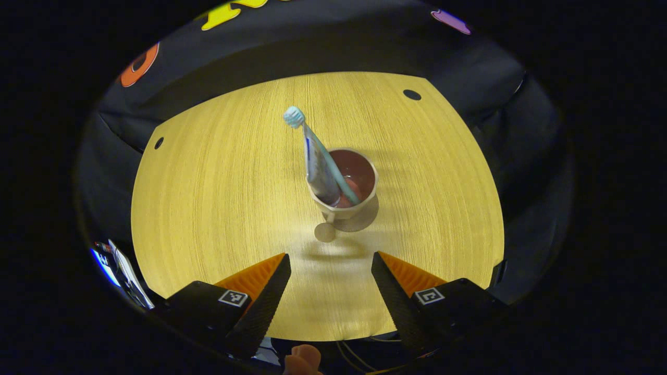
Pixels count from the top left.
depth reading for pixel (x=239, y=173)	11.4 inches.
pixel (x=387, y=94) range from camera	13.4 inches.
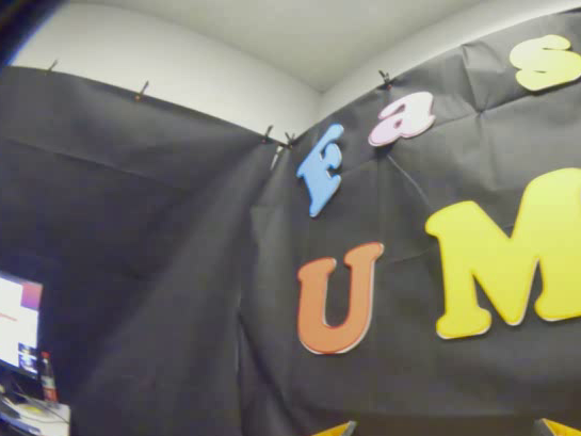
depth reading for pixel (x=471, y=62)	34.6 inches.
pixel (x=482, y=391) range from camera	17.6 inches.
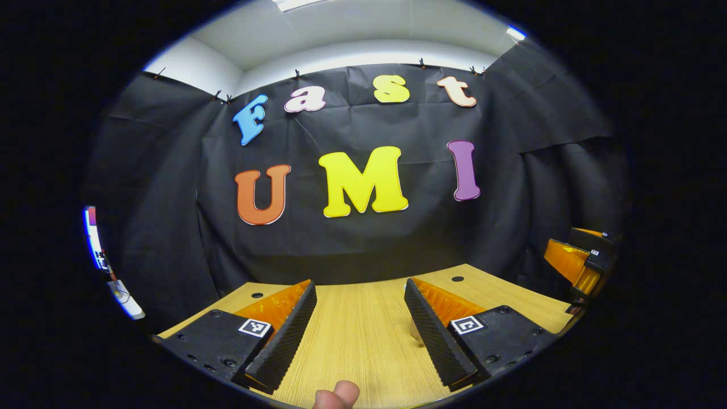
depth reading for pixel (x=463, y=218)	19.8 inches.
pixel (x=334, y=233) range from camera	19.4 inches.
